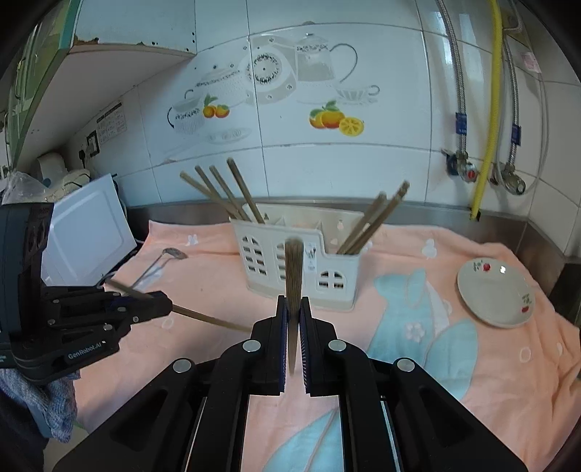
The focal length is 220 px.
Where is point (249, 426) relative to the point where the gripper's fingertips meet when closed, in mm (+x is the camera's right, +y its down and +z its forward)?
(-47, 170, 64)

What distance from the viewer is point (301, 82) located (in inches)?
12.70

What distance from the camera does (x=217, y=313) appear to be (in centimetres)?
35.0

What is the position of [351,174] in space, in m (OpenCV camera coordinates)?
(0.118, -0.138, 0.401)

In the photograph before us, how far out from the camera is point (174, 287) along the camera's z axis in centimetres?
40.9

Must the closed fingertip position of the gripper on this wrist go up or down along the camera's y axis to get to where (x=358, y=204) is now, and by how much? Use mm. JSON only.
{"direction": "up", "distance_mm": 118}

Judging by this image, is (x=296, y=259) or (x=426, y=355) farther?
(x=426, y=355)

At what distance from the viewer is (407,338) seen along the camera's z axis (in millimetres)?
271

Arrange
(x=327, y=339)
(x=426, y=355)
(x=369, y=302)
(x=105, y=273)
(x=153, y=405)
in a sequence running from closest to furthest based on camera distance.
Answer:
(x=153, y=405) < (x=327, y=339) < (x=426, y=355) < (x=369, y=302) < (x=105, y=273)

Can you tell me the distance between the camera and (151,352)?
0.914ft

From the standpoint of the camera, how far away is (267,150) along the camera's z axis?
0.412m

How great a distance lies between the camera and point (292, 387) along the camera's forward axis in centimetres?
23.6

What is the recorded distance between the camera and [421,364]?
0.760ft

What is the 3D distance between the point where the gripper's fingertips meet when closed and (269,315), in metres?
0.227

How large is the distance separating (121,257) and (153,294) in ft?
1.625

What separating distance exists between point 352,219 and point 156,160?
1.657 feet

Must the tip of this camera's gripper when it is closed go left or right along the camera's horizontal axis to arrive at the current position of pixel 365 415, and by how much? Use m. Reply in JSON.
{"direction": "right", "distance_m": 0.018}

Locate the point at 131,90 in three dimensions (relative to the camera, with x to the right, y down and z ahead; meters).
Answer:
(-0.419, -0.415, 0.369)

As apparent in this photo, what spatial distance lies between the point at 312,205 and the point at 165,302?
0.330m

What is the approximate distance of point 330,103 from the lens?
1.095ft

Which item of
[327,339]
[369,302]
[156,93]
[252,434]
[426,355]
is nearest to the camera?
[327,339]

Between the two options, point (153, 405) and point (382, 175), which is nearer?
point (153, 405)

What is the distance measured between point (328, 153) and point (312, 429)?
0.431 metres

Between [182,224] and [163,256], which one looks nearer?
[163,256]

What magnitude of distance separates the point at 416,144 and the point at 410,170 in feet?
0.173

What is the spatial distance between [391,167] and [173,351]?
492 millimetres

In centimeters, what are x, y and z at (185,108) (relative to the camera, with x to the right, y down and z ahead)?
(-23.1, -30.8, 38.7)
